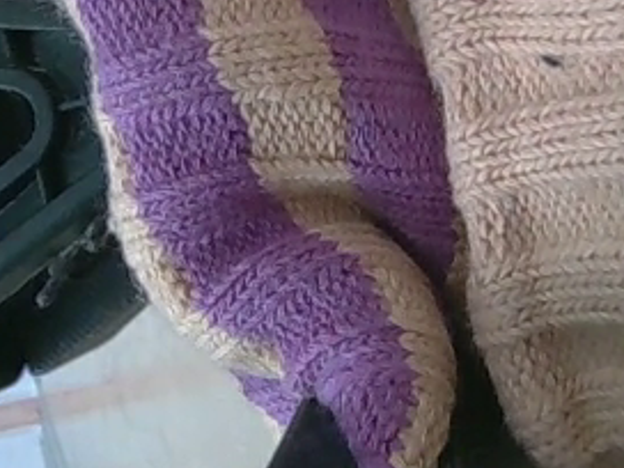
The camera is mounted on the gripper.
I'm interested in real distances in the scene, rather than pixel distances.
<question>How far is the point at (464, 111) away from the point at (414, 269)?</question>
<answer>1.6 centimeters</answer>
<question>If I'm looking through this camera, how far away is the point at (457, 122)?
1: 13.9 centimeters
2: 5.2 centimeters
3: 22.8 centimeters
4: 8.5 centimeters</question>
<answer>4: 8.5 centimeters</answer>
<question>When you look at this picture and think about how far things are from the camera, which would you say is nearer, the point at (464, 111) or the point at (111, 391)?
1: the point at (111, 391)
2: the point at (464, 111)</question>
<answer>2: the point at (464, 111)</answer>
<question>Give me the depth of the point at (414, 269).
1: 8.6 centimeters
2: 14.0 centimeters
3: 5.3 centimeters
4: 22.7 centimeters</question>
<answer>1: 8.6 centimeters</answer>
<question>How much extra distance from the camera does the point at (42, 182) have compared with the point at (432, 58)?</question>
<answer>2.3 centimeters</answer>
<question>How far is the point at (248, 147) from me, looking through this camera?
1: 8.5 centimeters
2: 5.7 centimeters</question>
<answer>1: 8.5 centimeters</answer>
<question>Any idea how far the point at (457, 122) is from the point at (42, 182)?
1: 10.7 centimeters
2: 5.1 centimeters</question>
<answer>2: 5.1 centimeters</answer>
